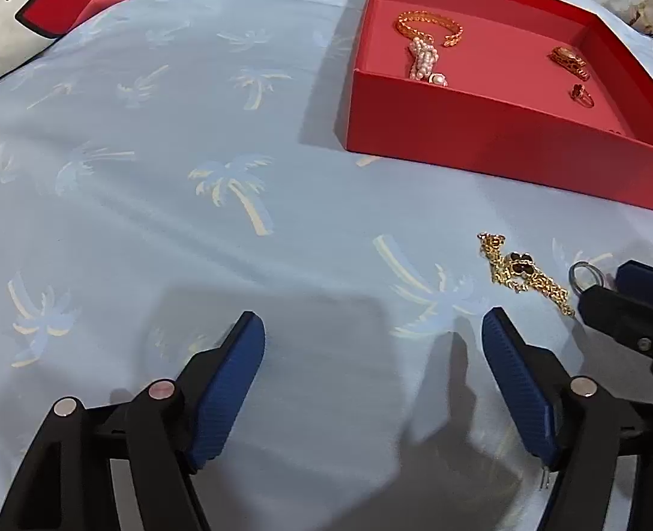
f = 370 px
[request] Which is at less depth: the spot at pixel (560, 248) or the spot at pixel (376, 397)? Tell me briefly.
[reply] Should be the spot at pixel (376, 397).
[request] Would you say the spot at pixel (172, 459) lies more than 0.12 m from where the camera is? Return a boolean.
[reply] false
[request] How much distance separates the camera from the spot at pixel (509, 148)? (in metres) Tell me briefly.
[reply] The camera is 0.161 m from the spot at pixel (509, 148).
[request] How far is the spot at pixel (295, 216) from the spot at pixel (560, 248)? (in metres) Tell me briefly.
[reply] About 0.128 m, straight-line.
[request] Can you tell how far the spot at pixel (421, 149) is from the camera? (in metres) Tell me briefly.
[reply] 0.174 m or so.
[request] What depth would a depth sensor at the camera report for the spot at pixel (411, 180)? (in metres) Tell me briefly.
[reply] Somewhere near 0.174 m.
